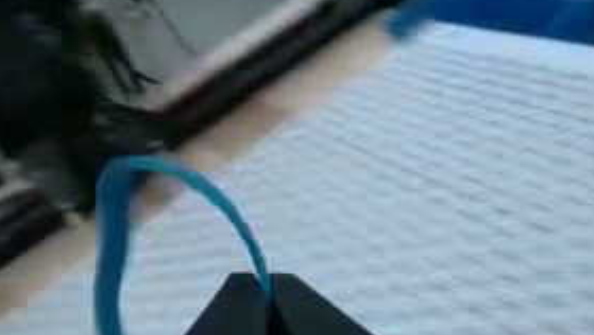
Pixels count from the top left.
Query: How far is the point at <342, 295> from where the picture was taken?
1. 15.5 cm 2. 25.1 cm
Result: 2
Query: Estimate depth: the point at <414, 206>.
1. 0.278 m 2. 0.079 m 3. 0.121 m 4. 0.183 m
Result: 1
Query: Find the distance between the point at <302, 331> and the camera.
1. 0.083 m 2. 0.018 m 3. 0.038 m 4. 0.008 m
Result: 1
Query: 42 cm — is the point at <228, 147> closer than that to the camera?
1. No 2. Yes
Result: 1
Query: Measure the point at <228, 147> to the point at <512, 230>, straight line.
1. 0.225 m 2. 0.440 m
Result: 2
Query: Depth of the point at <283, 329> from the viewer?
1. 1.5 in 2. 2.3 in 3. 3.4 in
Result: 3
